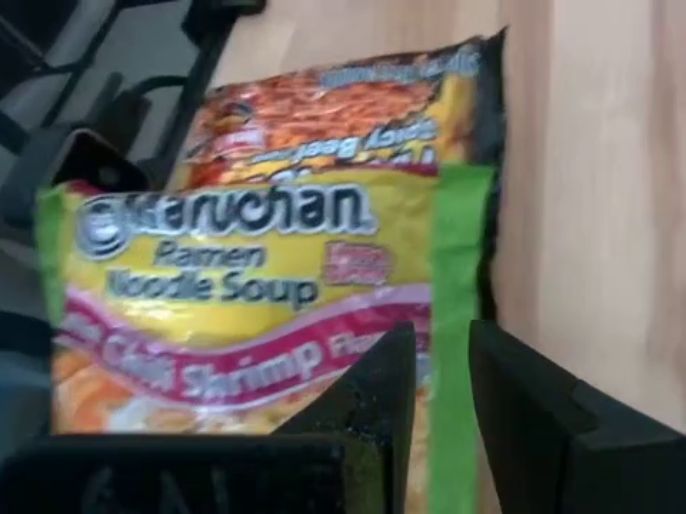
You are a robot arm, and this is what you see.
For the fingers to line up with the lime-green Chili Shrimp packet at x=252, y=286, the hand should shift 51 millimeters to the left.
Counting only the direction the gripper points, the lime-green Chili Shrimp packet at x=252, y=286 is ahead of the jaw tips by 24 millimeters.
